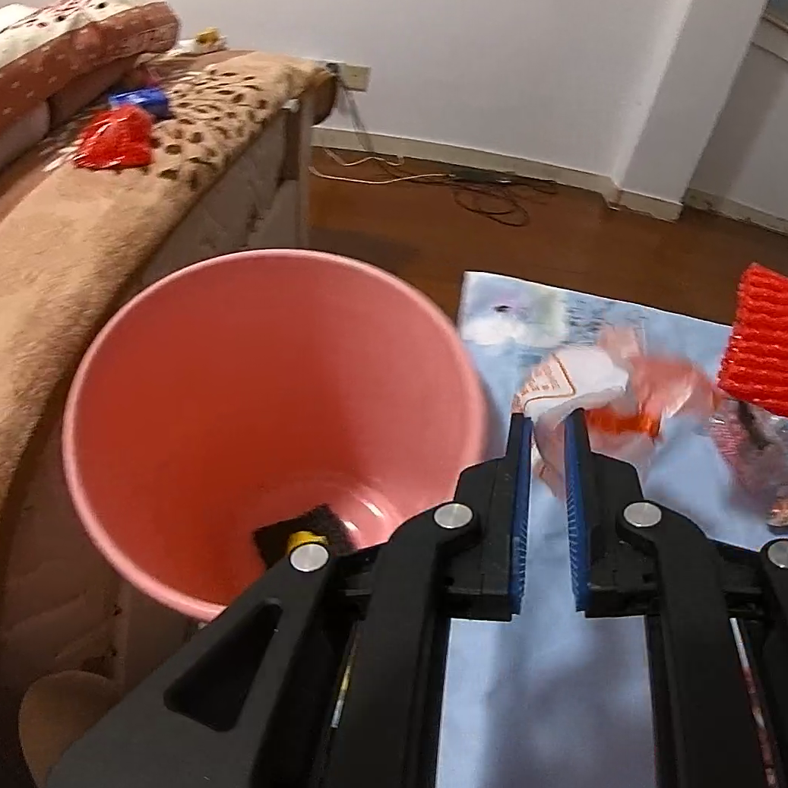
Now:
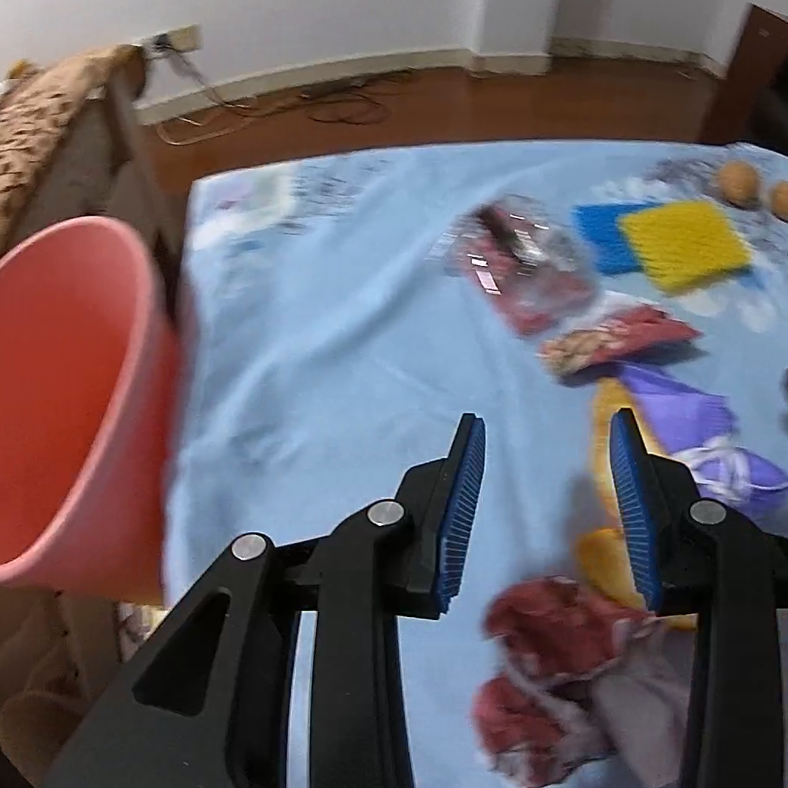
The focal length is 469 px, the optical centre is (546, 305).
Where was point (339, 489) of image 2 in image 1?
hidden
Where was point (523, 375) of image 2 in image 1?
[749, 522]
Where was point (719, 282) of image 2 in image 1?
out of view
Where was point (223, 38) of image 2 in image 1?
[390, 90]
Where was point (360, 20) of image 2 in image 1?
[521, 121]
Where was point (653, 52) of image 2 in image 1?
[770, 220]
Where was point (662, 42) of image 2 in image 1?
[781, 212]
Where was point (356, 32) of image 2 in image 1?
[514, 130]
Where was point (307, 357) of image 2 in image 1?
hidden
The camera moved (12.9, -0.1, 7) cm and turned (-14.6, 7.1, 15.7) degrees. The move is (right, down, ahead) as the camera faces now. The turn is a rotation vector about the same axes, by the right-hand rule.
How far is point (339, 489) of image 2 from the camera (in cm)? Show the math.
Match in image 1: hidden, so can't triangulate
Depth ≈ 16.9 cm
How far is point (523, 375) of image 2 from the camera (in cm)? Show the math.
Match in image 1: (749, 522)
Lens distortion: too large to triangulate
Depth ≈ 22.4 cm
